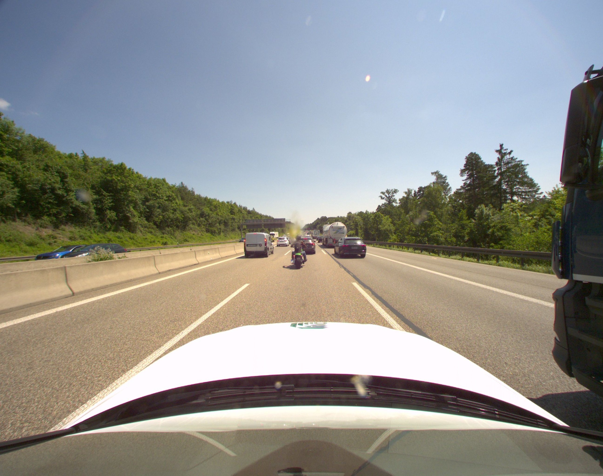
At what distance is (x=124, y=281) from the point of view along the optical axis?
7922mm

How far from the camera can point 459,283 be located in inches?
276

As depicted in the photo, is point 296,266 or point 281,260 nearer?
point 296,266

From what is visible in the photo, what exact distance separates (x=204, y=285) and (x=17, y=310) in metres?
3.86

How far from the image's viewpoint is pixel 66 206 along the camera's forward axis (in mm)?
33497

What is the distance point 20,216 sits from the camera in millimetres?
30151

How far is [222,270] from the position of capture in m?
10.6

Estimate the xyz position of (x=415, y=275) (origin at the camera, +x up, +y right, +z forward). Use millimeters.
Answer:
(-1455, 4180, 8606)

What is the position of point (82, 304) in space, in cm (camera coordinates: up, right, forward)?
(-158, -530, 535)

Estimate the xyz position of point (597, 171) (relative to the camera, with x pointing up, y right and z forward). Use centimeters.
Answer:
(45, 203, 157)

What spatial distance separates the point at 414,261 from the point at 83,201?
160 ft

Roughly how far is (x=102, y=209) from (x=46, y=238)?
1105 cm

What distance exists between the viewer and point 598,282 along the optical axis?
1.80 m

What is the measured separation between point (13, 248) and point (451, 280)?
4011 cm

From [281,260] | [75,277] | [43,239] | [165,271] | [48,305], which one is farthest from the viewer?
[43,239]

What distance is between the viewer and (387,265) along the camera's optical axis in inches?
451

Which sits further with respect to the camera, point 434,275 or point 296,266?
point 296,266

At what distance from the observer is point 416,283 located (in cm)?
712

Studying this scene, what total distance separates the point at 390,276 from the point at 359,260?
557 cm

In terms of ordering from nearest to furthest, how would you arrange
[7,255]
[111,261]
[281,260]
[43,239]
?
[111,261]
[281,260]
[7,255]
[43,239]

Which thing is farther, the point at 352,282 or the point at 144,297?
the point at 352,282

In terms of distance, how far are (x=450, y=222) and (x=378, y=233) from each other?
24.2 metres

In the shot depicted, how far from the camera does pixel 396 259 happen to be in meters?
14.5
